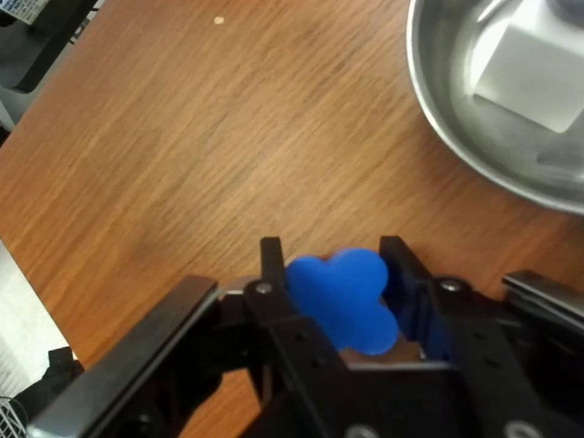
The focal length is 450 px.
Question: Next: the surface at column 47, row 218 or the surface at column 253, row 223, which is closer to the camera?
A. the surface at column 47, row 218 B. the surface at column 253, row 223
Answer: B.

Question: What depth does the camera see the surface at column 143, row 231 at?
A. 160 millimetres B. 226 millimetres
Answer: B.

Question: distance from camera to the surface at column 244, row 202?
A. 96 millimetres B. 210 millimetres
Answer: B.

Question: Estimate how far from the lens the surface at column 371, row 263 is.
A. 20 millimetres B. 41 millimetres C. 82 millimetres D. 164 millimetres
Answer: D.

